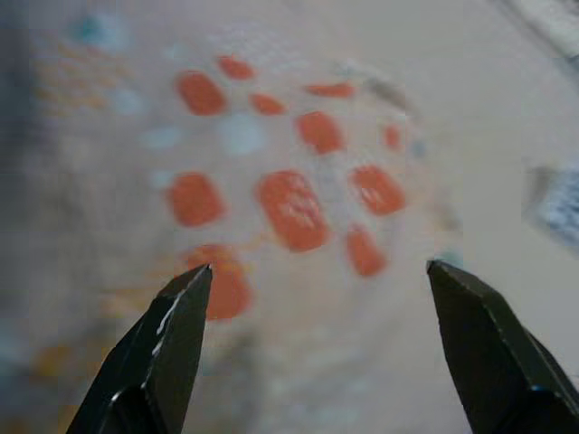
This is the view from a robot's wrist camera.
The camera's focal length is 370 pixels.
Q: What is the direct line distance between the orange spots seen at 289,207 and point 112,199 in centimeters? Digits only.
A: 8.7
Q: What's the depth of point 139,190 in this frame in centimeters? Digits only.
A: 17.9
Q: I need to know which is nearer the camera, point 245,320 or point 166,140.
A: point 245,320
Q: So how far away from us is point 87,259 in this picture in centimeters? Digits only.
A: 16.4
